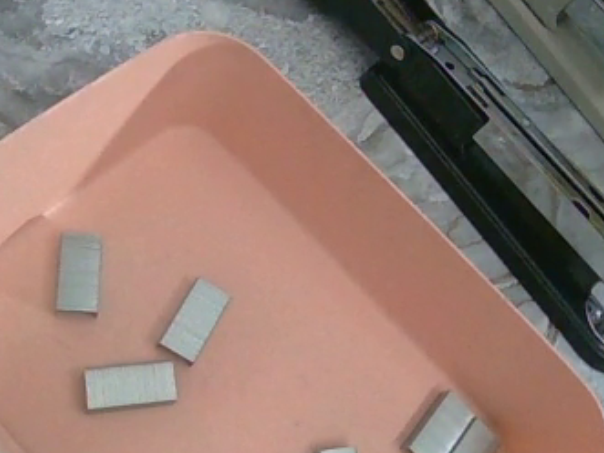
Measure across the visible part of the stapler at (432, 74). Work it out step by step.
Physical size: about 4.0 cm
Edges: (386, 118), (466, 43)
Apparent size = sqrt((466 - 386)^2 + (118 - 43)^2) = 110 px
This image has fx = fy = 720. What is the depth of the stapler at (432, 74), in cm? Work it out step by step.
Distance = focal length * physical size / apparent size = 720 * 4.0 / 110 = 26.2 cm
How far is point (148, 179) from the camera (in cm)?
24.0
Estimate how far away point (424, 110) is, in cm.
27.4
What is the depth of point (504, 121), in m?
0.261
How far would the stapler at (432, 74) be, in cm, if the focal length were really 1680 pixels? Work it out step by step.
Distance = focal length * physical size / apparent size = 1680 * 4.0 / 110 = 61.1 cm
